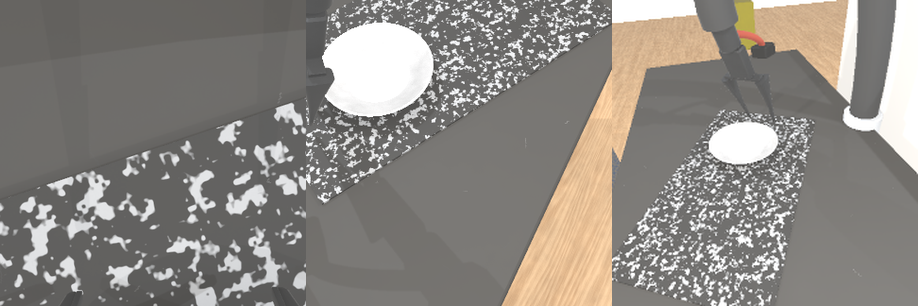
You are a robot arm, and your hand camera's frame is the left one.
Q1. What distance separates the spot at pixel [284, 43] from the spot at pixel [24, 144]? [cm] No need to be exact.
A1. 11 centimeters

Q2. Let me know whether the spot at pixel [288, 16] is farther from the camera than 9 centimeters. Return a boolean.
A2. true

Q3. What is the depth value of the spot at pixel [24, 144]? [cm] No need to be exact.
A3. 15 centimeters

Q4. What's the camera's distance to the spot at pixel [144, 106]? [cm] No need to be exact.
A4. 15 centimeters

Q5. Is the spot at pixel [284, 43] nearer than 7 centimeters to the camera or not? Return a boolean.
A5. false

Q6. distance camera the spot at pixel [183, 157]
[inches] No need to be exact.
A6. 6 inches

